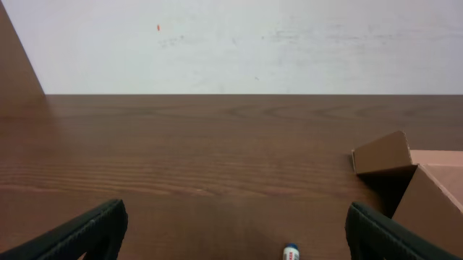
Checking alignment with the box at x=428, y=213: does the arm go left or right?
My answer: right.

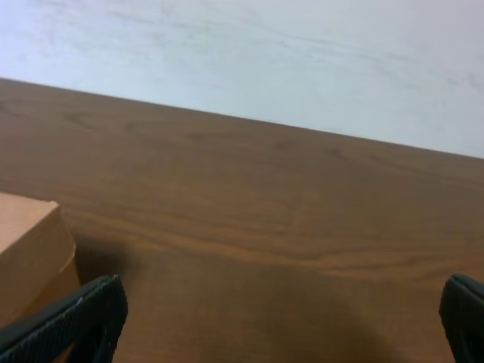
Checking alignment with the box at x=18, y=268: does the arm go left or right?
My answer: left.

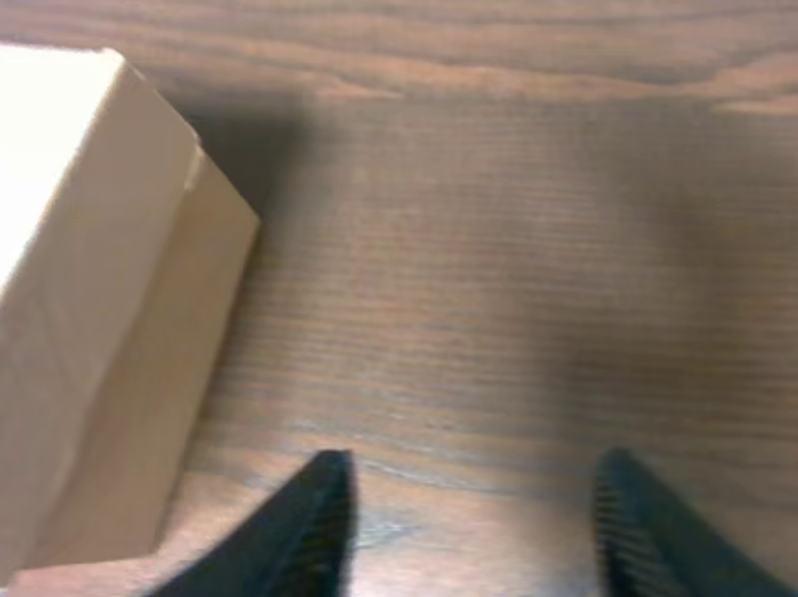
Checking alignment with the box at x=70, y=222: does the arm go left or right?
My answer: left.

